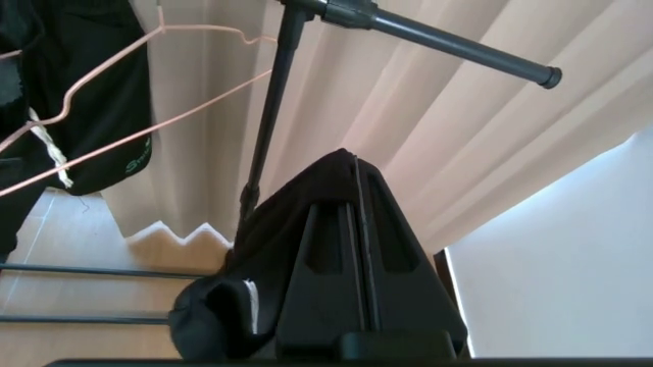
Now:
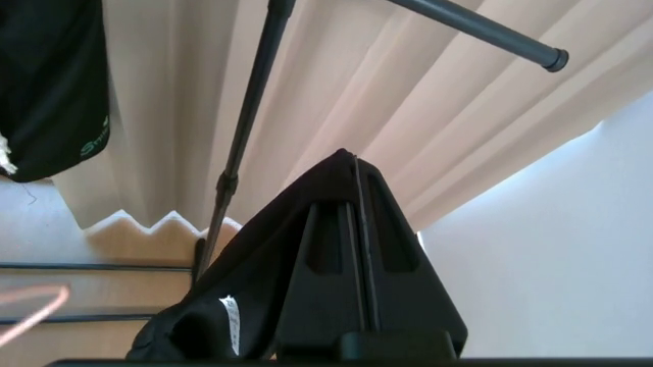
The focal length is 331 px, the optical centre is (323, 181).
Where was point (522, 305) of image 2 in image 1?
[552, 326]
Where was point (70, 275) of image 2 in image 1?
[115, 280]
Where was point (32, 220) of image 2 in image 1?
[83, 229]
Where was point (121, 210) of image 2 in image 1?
[159, 221]
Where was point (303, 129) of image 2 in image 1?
[324, 147]
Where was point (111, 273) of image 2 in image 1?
[149, 280]
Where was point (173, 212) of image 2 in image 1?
[206, 224]
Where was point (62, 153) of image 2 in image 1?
[110, 170]
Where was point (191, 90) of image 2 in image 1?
[221, 112]
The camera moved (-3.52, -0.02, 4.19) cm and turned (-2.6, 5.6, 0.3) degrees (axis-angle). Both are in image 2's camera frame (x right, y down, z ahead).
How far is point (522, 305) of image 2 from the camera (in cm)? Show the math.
Match in image 1: (552, 326)
Lens distortion: small
With the camera's turn undone = (552, 326) rotated by (2.6, -5.6, -0.3) degrees = (504, 300)
Parallax in x = 504 - 522 = -18 px
Pixels from centre = 504 - 323 = 181 px
Depth = (focal length · move right - pixels from centre · move ahead) / parallax = (331 · (-3.52) - 181 · 4.19) / (-18) = (-1165.12 - 758.39) / (-18) = -1923.51 / (-18) = 106.9 cm
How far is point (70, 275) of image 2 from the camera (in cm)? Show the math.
Match in image 1: (115, 280)
Lens distortion: small
With the camera's turn undone = (115, 280) rotated by (2.6, -5.6, -0.3) degrees = (70, 271)
Parallax in y = 271 - 275 = -4 px, too small to triangulate
Estimated depth ≈ 105.5 cm
